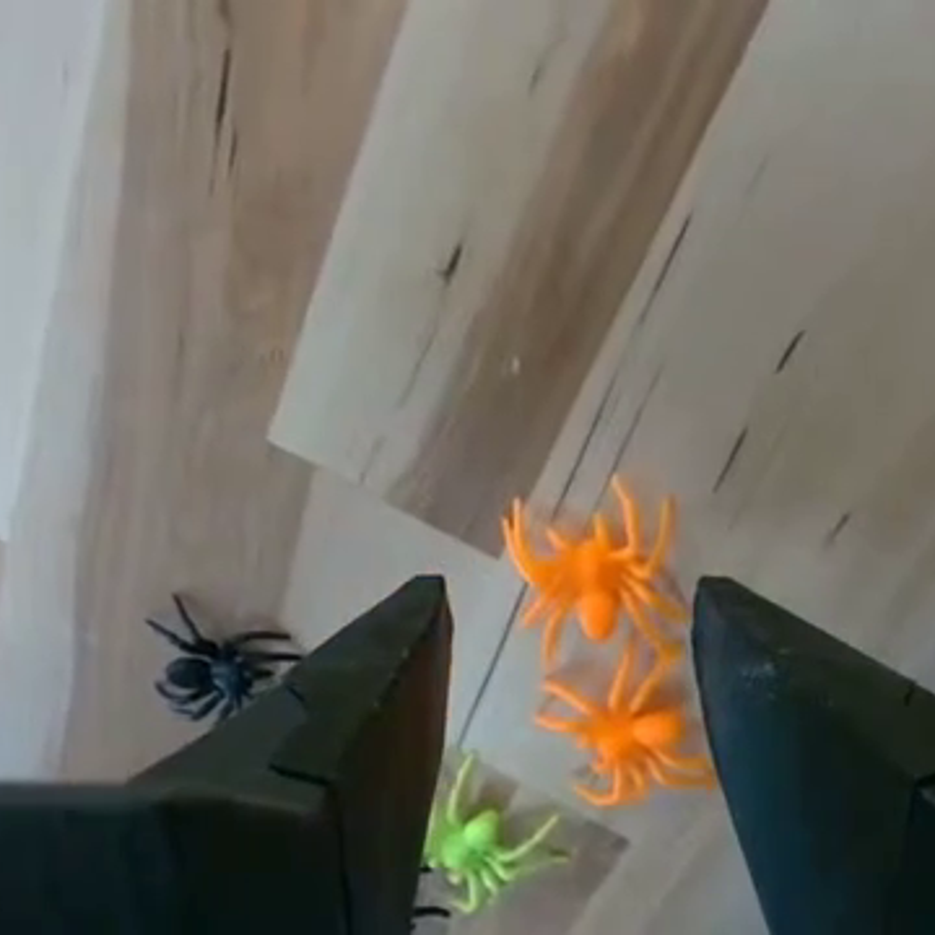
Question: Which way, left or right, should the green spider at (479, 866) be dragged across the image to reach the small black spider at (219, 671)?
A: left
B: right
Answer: A

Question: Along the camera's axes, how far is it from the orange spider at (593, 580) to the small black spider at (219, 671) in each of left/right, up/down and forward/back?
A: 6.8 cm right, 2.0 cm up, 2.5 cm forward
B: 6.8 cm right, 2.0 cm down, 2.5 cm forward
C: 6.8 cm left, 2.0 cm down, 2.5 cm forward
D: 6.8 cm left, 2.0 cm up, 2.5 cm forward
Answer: C

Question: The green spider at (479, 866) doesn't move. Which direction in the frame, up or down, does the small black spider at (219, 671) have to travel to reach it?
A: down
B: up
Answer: A

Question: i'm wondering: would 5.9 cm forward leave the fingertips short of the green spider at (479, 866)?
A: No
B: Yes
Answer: A

